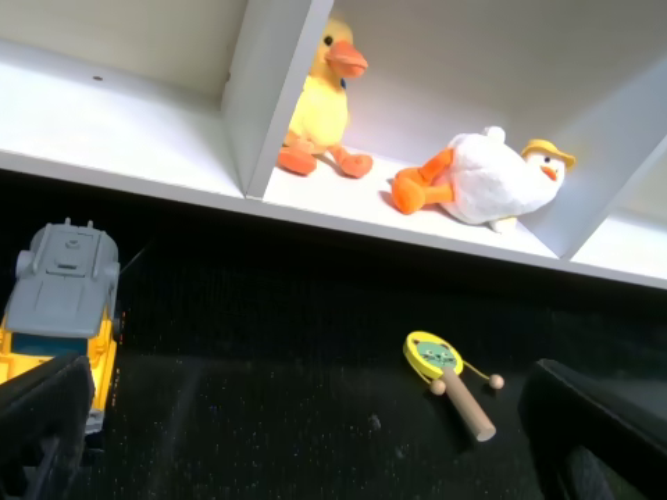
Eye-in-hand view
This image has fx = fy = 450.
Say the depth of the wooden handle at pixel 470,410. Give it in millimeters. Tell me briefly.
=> Looks like 332 mm.
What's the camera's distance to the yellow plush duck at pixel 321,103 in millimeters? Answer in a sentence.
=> Its depth is about 371 mm.
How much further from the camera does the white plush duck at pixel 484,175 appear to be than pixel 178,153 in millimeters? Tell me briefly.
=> About 84 mm.
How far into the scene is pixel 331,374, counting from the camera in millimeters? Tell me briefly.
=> Somewhere near 330 mm.
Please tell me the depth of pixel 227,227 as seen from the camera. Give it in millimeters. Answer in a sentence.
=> Its depth is about 431 mm.
